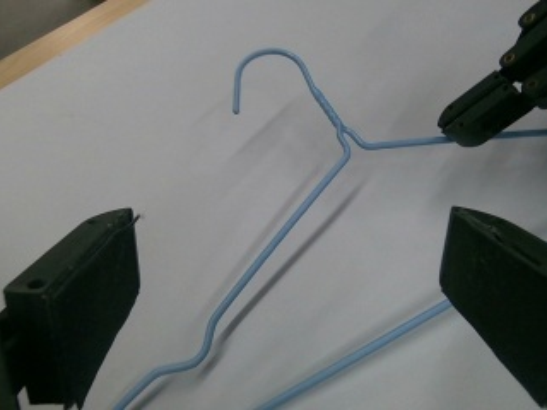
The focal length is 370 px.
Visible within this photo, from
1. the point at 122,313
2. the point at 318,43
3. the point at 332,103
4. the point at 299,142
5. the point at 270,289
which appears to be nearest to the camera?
the point at 122,313

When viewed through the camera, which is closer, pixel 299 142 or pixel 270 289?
pixel 270 289

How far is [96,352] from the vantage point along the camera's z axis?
0.243ft

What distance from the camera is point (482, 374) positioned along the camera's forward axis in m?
0.19

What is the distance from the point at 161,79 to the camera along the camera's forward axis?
0.34 metres

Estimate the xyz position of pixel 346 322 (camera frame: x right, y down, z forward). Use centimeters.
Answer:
(4.0, 6.5, 20.7)

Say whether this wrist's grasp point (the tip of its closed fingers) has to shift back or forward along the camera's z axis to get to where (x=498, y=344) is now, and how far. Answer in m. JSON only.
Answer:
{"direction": "back", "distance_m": 0.033}

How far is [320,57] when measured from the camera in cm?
34.9

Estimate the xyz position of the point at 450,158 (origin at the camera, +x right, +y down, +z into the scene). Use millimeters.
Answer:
(125, -33, 271)

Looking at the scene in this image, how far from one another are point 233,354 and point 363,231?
0.358 feet

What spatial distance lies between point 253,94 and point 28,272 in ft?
0.93

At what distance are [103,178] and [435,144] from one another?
0.25m

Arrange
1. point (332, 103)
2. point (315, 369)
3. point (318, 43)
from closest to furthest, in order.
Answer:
point (315, 369) < point (332, 103) < point (318, 43)

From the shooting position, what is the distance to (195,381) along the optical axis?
19.2 centimetres

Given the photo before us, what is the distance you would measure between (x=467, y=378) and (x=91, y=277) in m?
0.19

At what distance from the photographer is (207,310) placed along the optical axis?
214 millimetres

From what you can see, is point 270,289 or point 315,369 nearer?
point 315,369

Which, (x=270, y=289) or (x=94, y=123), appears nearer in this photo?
(x=270, y=289)

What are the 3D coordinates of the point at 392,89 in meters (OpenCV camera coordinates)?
(0.099, -0.097, 0.317)

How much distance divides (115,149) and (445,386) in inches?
10.77

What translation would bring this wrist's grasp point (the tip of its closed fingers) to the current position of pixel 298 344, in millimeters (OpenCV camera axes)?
(10, 68, 87)

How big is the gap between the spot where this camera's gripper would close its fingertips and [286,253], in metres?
0.12

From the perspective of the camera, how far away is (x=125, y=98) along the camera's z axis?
0.33m

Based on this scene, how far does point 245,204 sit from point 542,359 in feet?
0.66

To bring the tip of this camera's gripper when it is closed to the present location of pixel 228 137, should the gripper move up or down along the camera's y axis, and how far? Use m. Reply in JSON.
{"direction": "up", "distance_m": 0.061}

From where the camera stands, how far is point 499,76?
213 millimetres

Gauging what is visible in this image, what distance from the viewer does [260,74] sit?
1.111ft
